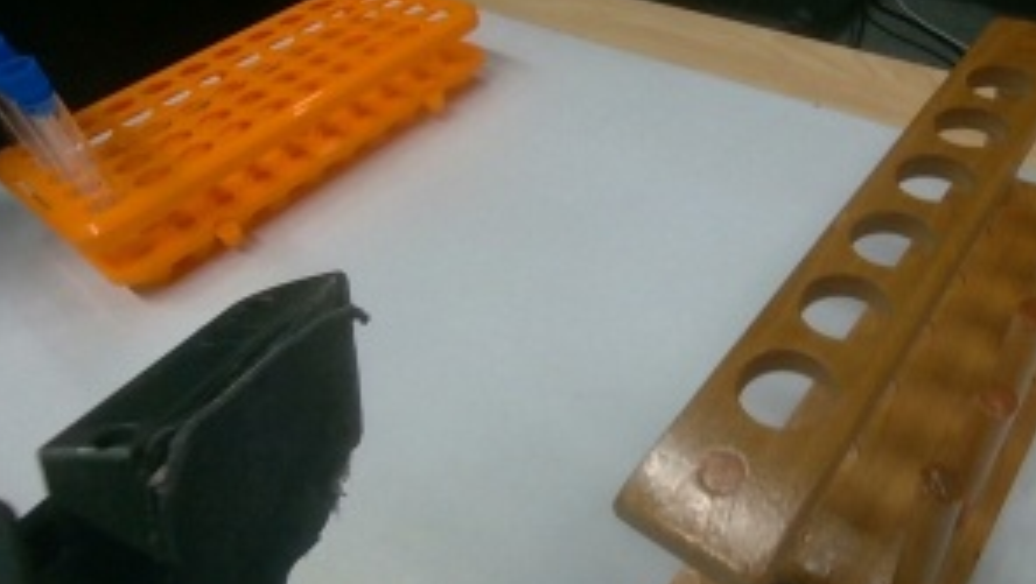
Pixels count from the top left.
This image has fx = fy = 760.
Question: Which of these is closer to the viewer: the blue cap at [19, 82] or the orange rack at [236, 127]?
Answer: blue cap

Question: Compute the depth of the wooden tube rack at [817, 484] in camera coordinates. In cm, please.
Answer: 15.8

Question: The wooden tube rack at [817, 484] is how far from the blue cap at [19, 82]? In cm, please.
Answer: 33.2

